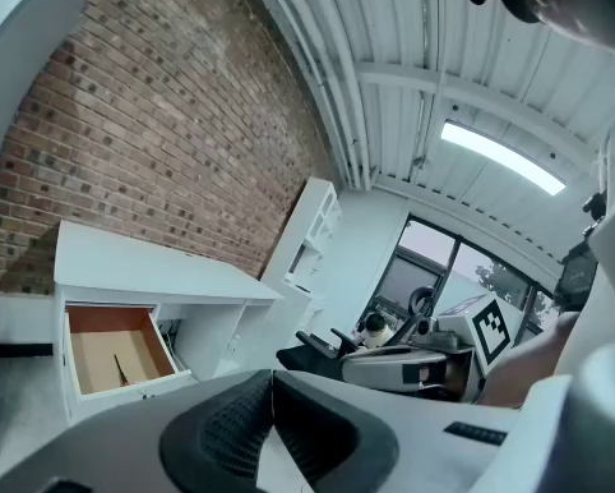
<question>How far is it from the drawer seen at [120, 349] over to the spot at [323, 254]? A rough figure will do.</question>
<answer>Around 9 feet.</answer>
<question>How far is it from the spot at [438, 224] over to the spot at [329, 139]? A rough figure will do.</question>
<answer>Around 7 feet.</answer>
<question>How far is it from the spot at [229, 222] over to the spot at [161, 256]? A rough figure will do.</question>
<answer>Around 2 feet.</answer>
